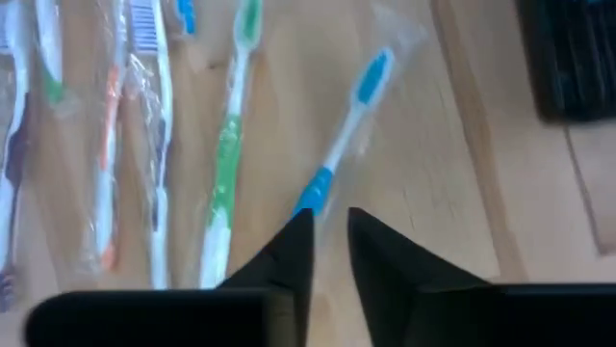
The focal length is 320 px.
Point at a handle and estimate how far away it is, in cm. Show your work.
Pixel: (313, 199)
Edge pixels: (304, 189), (326, 200)
Size in the image = √((326 - 304)² + (200 - 189)²) = 25 px
Physical size ≈ 1.3 cm
Distance = focal length × physical size / size in the image = 320 × 1.3 / 25 = 16.6 cm
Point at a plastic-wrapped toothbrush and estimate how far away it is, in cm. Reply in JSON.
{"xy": [15, 153], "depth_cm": 18.6}
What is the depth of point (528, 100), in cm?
15.4
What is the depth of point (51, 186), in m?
0.189
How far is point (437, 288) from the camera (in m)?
0.057
